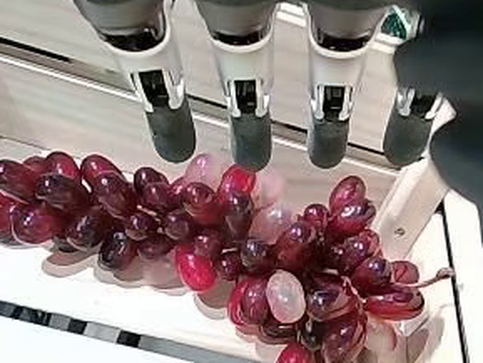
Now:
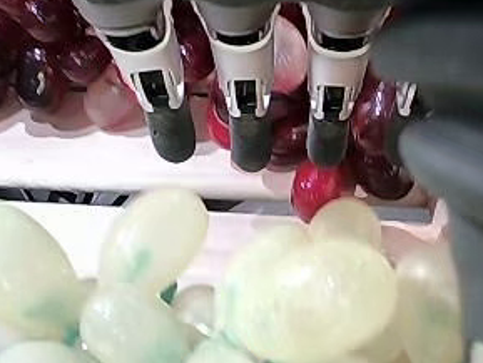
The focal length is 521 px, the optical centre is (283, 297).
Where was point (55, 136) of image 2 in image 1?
[116, 284]
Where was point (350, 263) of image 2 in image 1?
out of view
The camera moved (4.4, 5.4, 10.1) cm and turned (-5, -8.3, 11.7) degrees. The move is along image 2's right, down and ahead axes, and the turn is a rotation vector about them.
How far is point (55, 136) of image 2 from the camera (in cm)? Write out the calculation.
In image 1: (116, 284)
Lens distortion: small
With the camera's turn undone = (116, 284) rotated by (5, 8.3, -11.7) degrees = (191, 265)
Shift in x = 191 - 55 = 136 px
Pixels from centre = 191 - 283 = -92 px
Depth = (focal length × move right - pixels from centre × move ahead) / shift = (521 × 4.4 - (-92) × 10.1) / 136 = (2292.4 - (-929.2)) / 136 = 3221.6 / 136 = 23.7 cm
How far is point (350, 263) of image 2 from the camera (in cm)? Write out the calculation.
In image 1: out of view, so can't triangulate
Depth ≈ 11.2 cm
